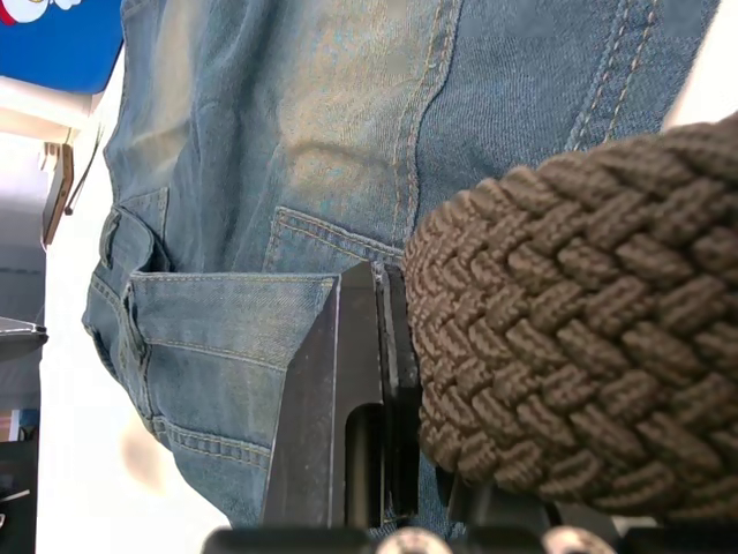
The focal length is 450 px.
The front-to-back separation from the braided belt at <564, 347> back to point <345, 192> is 13.0 cm.
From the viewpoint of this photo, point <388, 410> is 6.0 cm away.
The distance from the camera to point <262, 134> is 25.3 cm.
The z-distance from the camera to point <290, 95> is 23.0 cm.
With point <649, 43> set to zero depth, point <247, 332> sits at 10.0 cm.
